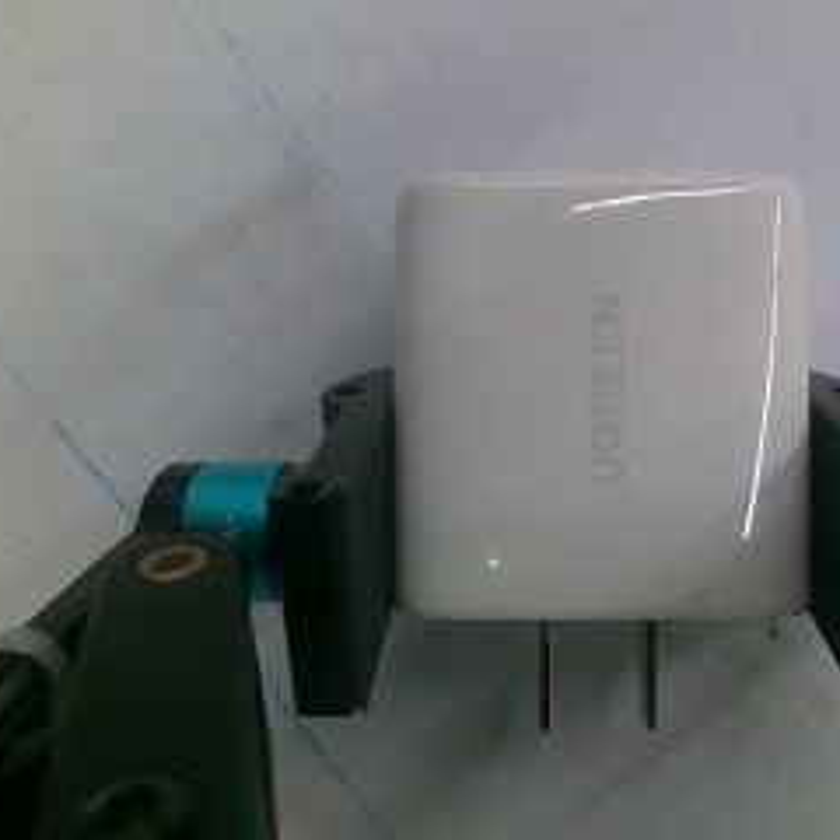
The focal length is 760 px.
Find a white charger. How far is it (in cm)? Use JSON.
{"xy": [600, 372], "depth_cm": 7.6}
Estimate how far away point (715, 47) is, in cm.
11.1
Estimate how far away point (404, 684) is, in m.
0.11
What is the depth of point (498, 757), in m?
0.10
